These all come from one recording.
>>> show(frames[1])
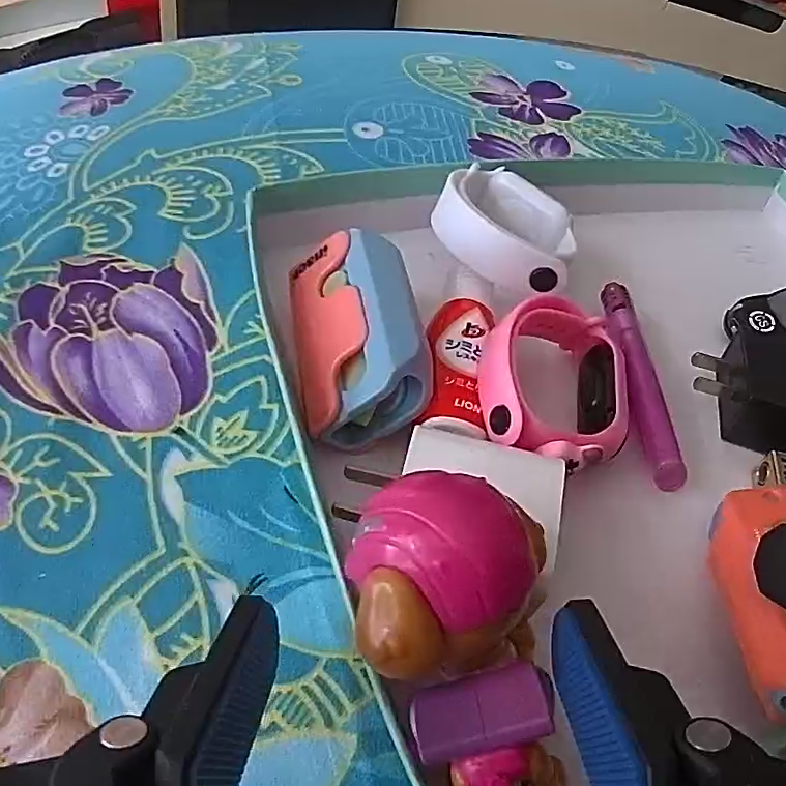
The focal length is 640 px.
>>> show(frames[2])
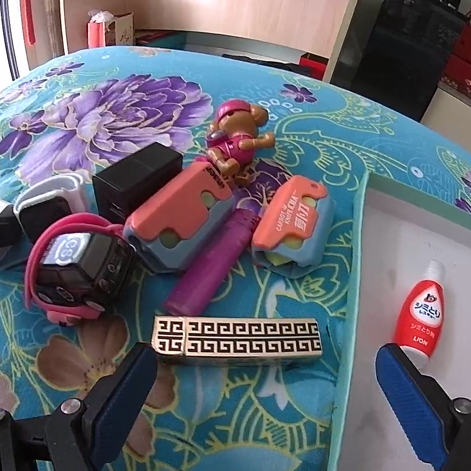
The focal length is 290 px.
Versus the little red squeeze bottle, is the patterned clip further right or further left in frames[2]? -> left
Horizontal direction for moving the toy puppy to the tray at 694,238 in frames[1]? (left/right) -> right
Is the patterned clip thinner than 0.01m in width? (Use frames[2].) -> no
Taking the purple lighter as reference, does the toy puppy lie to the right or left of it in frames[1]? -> left
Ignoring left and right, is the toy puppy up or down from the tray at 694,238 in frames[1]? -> down
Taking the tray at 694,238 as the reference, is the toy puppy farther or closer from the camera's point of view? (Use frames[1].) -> closer
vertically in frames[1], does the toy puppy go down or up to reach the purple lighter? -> up
